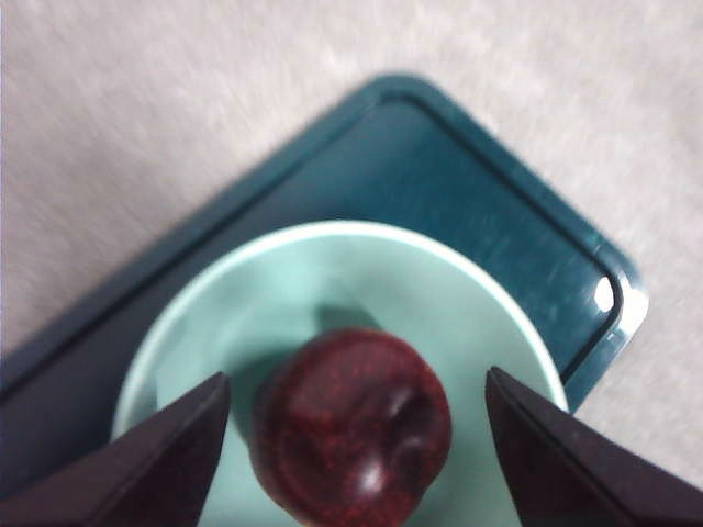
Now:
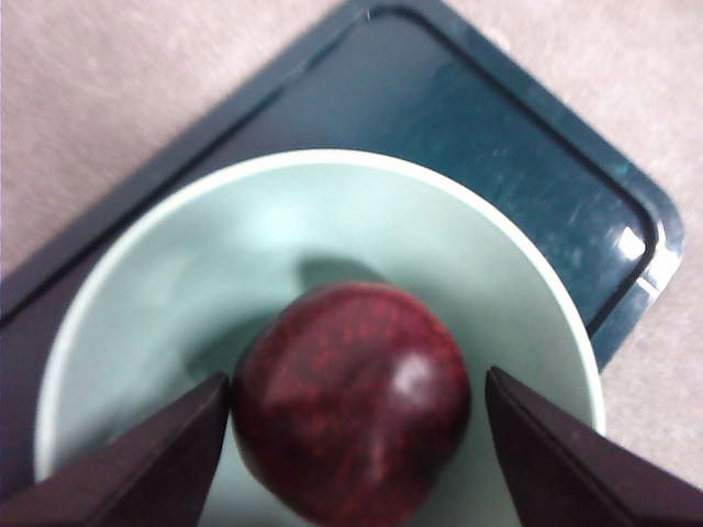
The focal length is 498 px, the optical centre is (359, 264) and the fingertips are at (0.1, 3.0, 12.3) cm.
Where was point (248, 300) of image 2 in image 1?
[270, 338]
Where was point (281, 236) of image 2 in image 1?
[303, 290]
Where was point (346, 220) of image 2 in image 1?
[357, 278]
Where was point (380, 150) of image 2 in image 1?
[386, 220]
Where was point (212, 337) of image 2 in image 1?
[237, 367]
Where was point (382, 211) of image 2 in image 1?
[390, 273]
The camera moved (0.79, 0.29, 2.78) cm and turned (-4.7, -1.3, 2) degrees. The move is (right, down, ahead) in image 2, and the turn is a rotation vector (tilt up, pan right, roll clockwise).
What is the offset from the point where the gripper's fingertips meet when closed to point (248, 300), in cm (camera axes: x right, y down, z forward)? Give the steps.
Same point in image 1: (270, 338)
Lens distortion: small
Corrected for the turn = (270, 338) rotated by (4.7, 1.3, -2) degrees = (284, 299)
Parallax in x = 284 - 248 = 36 px
Pixels from centre = 284 - 359 = -75 px
Depth = (focal length * move right - pixels from centre * move ahead) / parallax = (498 * 0.79 - (-75) * 2.78) / 36 = (393.42 - (-208.5)) / 36 = 601.92 / 36 = 16.7 cm
Right of the camera = (x - centre x) * depth / focal length = (248 - 359) * 16.7 / 498 = -3.7 cm
Down from the camera = (y - centre y) * depth / focal length = (300 - 264) * 16.7 / 498 = 1.2 cm
Offset = (right, down, depth) - fingertips = (-3.7, 1.2, 16.7) - (0.1, 3.0, 12.3) = (-3.8, -1.8, 4.4) cm
Between the fingers? no
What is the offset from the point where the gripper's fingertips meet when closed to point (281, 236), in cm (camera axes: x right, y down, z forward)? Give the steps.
Same point in image 1: (303, 290)
Lens distortion: small
Corrected for the turn = (303, 290) rotated by (4.7, 1.3, -2) degrees = (315, 251)
Parallax in x = 315 - 281 = 34 px
Pixels from centre = 315 - 359 = -44 px
Depth = (focal length * move right - pixels from centre * move ahead) / parallax = (498 * 0.79 - (-44) * 2.78) / 34 = (393.42 - (-122.32)) / 34 = 515.74 / 34 = 15.2 cm
Right of the camera = (x - centre x) * depth / focal length = (281 - 359) * 15.2 / 498 = -2.4 cm
Down from the camera = (y - centre y) * depth / focal length = (236 - 264) * 15.2 / 498 = -0.9 cm
Offset = (right, down, depth) - fingertips = (-2.4, -0.9, 15.2) - (0.1, 3.0, 12.3) = (-2.5, -3.9, 2.9) cm
Between the fingers? no
